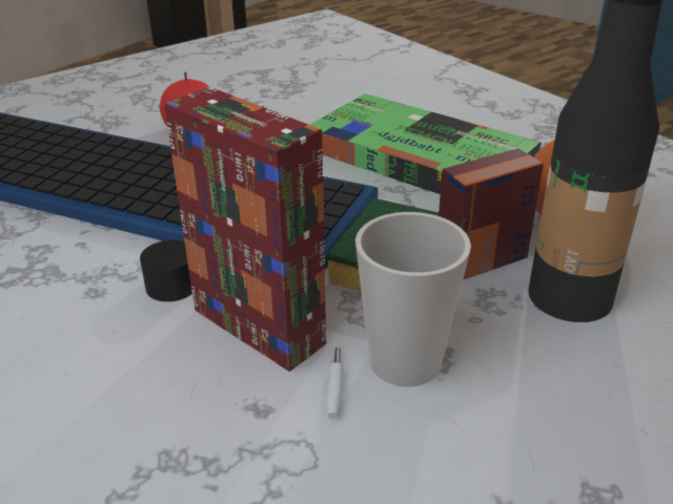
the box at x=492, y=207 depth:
52.9 centimetres
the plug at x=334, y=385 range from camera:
45.4 centimetres
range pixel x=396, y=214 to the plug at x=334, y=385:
11.2 centimetres
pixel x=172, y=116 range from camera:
43.7 centimetres
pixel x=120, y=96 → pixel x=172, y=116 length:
45.3 centimetres
